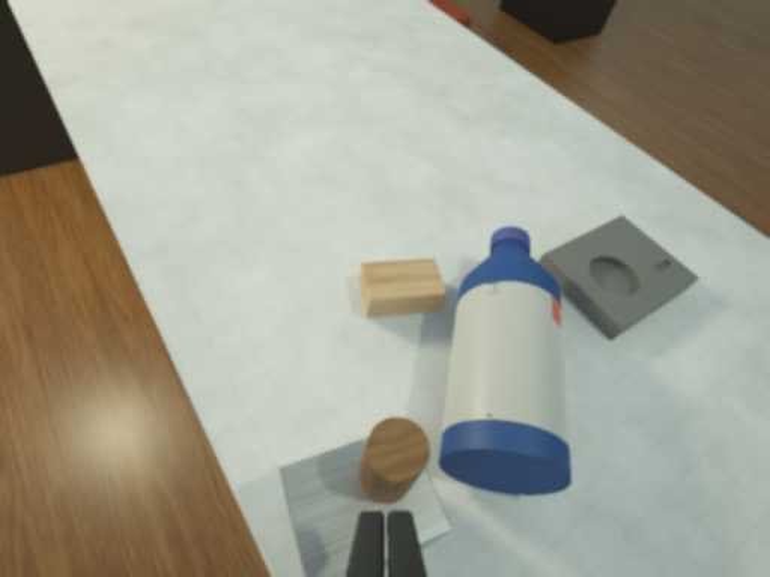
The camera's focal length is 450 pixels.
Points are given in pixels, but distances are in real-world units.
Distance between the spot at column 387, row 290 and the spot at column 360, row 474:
14.6cm
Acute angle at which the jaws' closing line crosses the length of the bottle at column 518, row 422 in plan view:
78°
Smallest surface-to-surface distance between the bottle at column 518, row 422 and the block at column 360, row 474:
1.9cm
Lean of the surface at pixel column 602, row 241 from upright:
90°
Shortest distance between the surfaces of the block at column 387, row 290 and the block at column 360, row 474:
10.1cm
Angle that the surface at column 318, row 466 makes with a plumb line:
90°
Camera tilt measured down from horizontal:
52°
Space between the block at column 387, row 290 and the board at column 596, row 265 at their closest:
9.5cm
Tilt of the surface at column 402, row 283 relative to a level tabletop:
0°
